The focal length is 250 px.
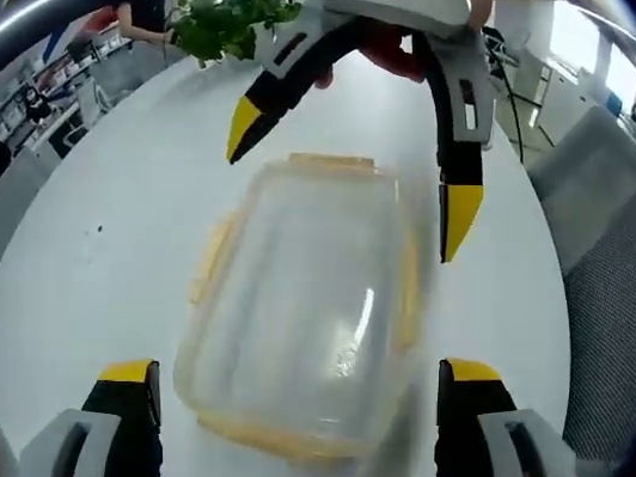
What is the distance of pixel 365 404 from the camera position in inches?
5.67

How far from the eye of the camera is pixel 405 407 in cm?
13.9

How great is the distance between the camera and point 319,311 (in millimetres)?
187

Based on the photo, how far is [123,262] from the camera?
228 mm

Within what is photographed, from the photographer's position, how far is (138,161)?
347mm

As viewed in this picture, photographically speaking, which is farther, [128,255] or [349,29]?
[128,255]

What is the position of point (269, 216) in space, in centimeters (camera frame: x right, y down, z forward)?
(-4.7, -2.1, 24.3)

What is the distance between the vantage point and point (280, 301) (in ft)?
0.635

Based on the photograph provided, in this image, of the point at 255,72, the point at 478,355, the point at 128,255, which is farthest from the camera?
the point at 255,72

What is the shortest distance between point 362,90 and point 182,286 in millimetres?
421

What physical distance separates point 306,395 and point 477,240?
0.202 meters

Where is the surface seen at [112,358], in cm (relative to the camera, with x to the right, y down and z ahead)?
(-19.9, 11.6, 16.5)

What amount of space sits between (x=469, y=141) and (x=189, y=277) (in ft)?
0.784

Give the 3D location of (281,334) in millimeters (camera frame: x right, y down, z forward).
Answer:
(-27, 71, 178)

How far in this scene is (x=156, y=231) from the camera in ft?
0.814

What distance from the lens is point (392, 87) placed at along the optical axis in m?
0.404

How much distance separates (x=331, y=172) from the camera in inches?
10.68

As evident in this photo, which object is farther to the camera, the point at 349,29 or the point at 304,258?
the point at 304,258

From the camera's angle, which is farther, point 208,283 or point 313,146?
point 313,146

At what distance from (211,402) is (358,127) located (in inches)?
13.89

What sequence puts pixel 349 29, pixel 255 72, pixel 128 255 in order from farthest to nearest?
pixel 255 72 → pixel 128 255 → pixel 349 29

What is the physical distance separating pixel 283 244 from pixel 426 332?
14.0 centimetres

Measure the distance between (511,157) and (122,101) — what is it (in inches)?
48.44
